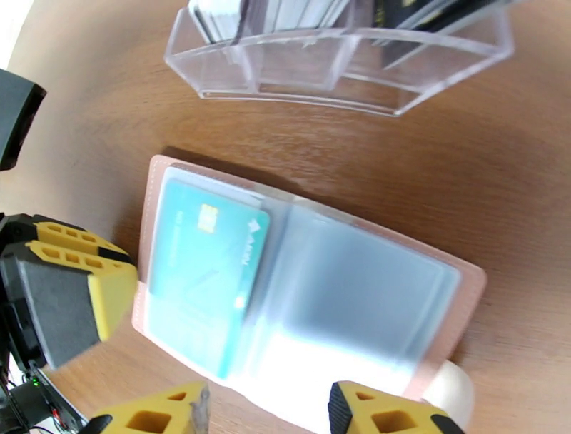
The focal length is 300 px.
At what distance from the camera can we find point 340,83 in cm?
10.9

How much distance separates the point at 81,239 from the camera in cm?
13.9

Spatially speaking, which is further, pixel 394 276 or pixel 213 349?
pixel 213 349

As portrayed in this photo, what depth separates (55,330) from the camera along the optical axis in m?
0.101

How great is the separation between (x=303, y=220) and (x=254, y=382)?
3.37 inches

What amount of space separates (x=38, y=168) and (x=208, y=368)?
0.804 feet

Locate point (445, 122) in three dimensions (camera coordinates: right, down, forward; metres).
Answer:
(0.064, -0.044, 0.097)

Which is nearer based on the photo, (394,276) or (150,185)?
(394,276)

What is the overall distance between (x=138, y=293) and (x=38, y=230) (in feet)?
0.242

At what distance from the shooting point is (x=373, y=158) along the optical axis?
11.0cm

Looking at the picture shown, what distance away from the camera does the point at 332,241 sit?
0.118 m

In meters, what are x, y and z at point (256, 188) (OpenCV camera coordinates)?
(-0.010, -0.021, 0.129)

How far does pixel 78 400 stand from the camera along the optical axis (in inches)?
9.82

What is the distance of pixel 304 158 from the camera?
12.0 cm

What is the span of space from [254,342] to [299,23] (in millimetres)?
129

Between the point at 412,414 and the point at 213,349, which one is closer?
the point at 412,414

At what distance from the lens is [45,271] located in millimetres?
92

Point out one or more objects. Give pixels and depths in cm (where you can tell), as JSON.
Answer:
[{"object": "clear plastic rack", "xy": [342, 71]}, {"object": "teal card", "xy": [207, 270], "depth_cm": 13.6}]
